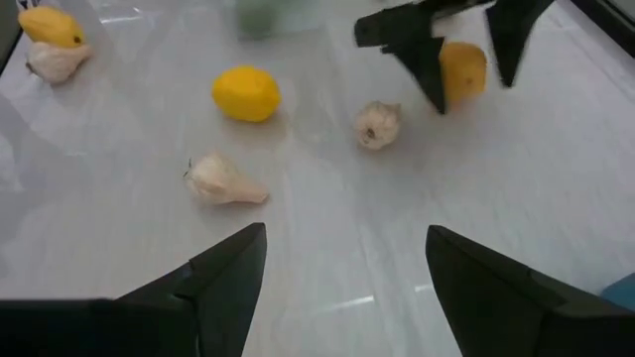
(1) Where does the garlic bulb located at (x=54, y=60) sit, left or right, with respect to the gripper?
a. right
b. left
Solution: b
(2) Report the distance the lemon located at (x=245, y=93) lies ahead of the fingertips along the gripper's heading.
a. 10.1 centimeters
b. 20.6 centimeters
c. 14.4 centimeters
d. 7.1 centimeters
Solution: b
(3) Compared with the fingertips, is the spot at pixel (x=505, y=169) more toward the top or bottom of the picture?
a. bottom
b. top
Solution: b
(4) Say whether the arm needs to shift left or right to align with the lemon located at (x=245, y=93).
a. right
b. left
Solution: b
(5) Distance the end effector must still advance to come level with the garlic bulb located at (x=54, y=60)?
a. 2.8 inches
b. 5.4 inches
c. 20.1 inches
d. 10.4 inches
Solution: d
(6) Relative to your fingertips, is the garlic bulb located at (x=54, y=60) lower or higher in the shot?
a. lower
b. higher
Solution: b
